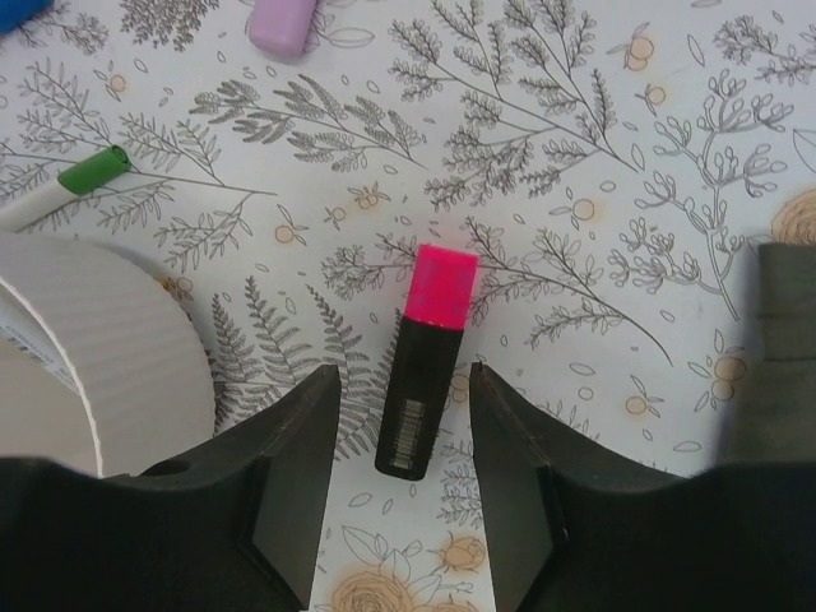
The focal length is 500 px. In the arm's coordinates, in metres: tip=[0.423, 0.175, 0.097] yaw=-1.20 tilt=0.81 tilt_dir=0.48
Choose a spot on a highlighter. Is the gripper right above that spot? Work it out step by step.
Highlighter: at (431, 325)
Going straight down, the gripper lands at: (424, 346)
Error right in the image ≈ 0.003 m
Error up in the image ≈ 0.008 m
Image right, in the arm's axes = (cos(yaw), sin(yaw)) = (cos(-1.20), sin(-1.20)) = (0.362, -0.932)
Image up, in the arm's axes = (-sin(yaw), cos(yaw)) = (0.932, 0.362)
Move = error right * image right + error up * image up = 0.003 * (0.362, -0.932) + 0.008 * (0.932, 0.362) = (0.009, 0.000) m
Goal = tip + move = (0.423, 0.175) + (0.009, 0.000) = (0.432, 0.175) m
Length of the move = sqrt(0.009^2 + 0.000^2) = 0.009 m
Lined up (within 0.02 m)? 0.009 < 0.02, so yes
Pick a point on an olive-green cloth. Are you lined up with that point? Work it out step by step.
Olive-green cloth: at (774, 417)
Going straight down, the gripper lands at: (424, 346)
Error right in the image ≈ 0.137 m
Error up in the image ≈ -0.024 m
Image right, in the arm's axes = (cos(yaw), sin(yaw)) = (cos(-1.20), sin(-1.20)) = (0.362, -0.932)
Image up, in the arm's axes = (-sin(yaw), cos(yaw)) = (0.932, 0.362)
Move = error right * image right + error up * image up = 0.137 * (0.362, -0.932) + (-0.024) * (0.932, 0.362) = (0.027, -0.136) m
Goal = tip + move = (0.423, 0.175) + (0.027, -0.136) = (0.450, 0.039) m
Length of the move = sqrt(0.027^2 + (-0.136)^2) = 0.139 m
Lined up (within 0.02 m)? 0.139 >= 0.02, so no
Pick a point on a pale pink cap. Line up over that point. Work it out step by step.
Pale pink cap: at (278, 22)
Going straight down, the gripper lands at: (424, 346)
Error right in the image ≈ -0.061 m
Error up in the image ≈ 0.138 m
Image right, in the arm's axes = (cos(yaw), sin(yaw)) = (cos(-1.20), sin(-1.20)) = (0.362, -0.932)
Image up, in the arm's axes = (-sin(yaw), cos(yaw)) = (0.932, 0.362)
Move = error right * image right + error up * image up = -0.061 * (0.362, -0.932) + 0.138 * (0.932, 0.362) = (0.107, 0.107) m
Goal = tip + move = (0.423, 0.175) + (0.107, 0.107) = (0.530, 0.282) m
Length of the move = sqrt(0.107^2 + 0.107^2) = 0.151 m
Lined up before the move (within 0.02 m)? 0.151 >= 0.02, so no
